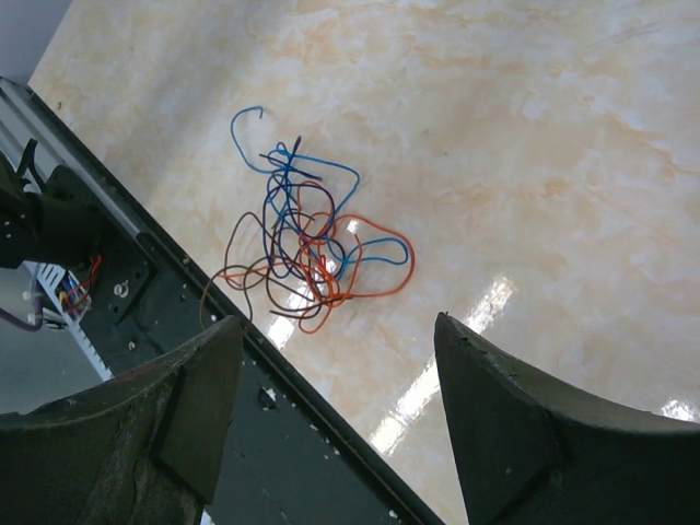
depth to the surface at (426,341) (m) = 0.287
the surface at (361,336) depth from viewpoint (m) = 0.306
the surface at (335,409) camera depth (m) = 0.307
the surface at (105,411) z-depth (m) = 0.069
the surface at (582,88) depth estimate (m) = 0.267
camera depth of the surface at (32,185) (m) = 0.478
